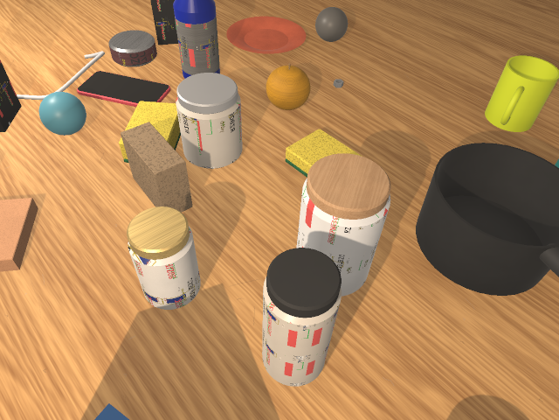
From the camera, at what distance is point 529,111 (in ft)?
2.35

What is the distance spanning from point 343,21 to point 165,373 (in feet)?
2.43

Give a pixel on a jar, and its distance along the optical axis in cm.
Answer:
(299, 314), 34.2 cm

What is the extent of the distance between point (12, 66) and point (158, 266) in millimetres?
639

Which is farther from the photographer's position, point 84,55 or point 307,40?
point 307,40

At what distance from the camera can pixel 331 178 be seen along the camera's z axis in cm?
43.6

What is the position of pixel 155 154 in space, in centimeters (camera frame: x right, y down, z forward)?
(-15.4, -6.9, 55.1)

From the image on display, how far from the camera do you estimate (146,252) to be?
16.54 inches

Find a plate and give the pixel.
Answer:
(265, 35)

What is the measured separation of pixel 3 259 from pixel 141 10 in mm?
713

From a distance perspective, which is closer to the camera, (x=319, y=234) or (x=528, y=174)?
(x=319, y=234)

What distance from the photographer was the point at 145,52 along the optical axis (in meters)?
0.83

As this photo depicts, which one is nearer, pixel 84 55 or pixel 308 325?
pixel 308 325

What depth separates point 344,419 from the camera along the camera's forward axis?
0.43 meters

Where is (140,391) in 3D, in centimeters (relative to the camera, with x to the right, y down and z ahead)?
(-13.7, 17.8, 43.7)

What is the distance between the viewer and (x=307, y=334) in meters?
0.36

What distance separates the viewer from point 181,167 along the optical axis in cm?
54.6

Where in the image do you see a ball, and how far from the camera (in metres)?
(331, 24), 0.887 metres

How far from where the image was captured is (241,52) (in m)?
0.90

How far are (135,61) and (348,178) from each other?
0.57m
